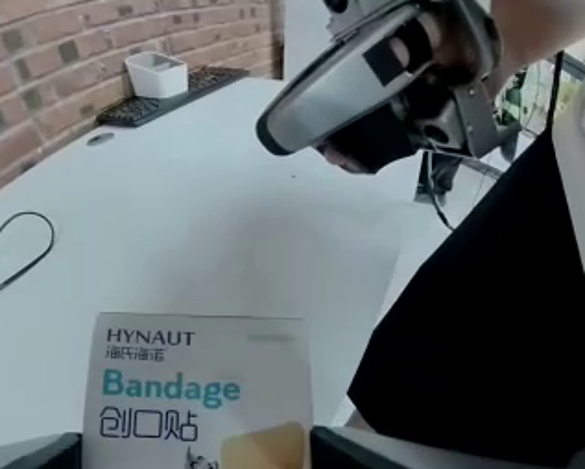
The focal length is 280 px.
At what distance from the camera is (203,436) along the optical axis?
0.255ft

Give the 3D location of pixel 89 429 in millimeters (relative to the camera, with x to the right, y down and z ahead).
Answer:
(-69, 69, 65)

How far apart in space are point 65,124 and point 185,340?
61.6 cm

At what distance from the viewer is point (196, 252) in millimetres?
263

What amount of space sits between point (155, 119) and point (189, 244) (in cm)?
40.6

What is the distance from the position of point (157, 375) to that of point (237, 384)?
0.03m

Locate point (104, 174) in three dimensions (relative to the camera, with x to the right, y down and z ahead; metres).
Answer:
(-0.275, -0.105, 0.364)

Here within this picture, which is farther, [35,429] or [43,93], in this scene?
[43,93]

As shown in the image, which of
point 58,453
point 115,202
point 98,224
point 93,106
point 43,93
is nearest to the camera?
point 58,453

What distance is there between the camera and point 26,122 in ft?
1.20

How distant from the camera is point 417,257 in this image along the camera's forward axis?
1.41 metres

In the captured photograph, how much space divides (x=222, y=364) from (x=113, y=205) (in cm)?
30.7

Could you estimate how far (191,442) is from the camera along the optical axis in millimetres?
75

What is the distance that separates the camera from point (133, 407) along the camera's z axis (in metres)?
0.07

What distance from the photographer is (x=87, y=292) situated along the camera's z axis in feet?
0.68

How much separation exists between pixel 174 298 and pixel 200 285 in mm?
26

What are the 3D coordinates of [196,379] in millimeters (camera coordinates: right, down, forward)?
(-32, 52, 86)

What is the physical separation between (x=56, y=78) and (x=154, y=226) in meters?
0.44

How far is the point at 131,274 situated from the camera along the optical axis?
0.758 ft

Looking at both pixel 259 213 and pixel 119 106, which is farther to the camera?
pixel 119 106

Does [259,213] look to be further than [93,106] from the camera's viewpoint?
No

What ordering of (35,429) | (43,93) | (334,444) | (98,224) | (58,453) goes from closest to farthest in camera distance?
(58,453), (334,444), (35,429), (98,224), (43,93)

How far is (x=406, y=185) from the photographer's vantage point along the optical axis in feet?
1.33
